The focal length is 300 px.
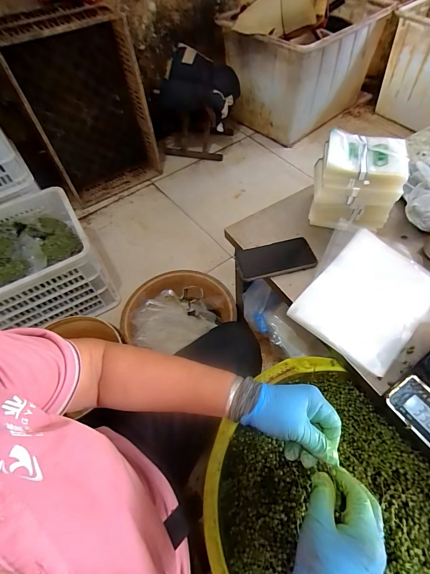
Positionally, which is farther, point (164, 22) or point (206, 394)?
point (164, 22)

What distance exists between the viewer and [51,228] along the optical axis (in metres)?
0.98

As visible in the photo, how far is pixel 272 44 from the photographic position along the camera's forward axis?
1.26m

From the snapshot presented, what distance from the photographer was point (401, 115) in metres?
1.60

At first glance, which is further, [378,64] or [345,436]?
[378,64]

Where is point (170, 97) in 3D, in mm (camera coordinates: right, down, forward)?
(-198, -865, 1428)

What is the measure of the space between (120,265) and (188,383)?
89.7 centimetres

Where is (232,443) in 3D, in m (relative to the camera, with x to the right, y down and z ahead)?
(0.029, 0.248, 0.474)

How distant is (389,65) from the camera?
157.7cm

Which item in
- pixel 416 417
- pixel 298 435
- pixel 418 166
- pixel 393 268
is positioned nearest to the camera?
pixel 298 435

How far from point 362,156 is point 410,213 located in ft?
0.61

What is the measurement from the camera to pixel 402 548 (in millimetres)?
352

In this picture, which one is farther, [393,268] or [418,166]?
[418,166]

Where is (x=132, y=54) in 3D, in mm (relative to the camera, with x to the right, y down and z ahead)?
(-282, -805, 1090)

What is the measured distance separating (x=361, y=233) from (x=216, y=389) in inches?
17.64

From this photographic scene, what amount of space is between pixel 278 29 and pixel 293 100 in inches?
10.44

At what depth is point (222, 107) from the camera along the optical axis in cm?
131.1

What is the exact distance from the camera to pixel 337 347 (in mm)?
492

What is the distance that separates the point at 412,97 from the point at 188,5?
117.2 cm

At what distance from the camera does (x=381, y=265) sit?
57.0 centimetres

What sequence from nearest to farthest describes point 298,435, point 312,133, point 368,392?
point 298,435 < point 368,392 < point 312,133

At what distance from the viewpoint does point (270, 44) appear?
1259 millimetres

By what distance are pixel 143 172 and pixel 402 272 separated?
1.24m
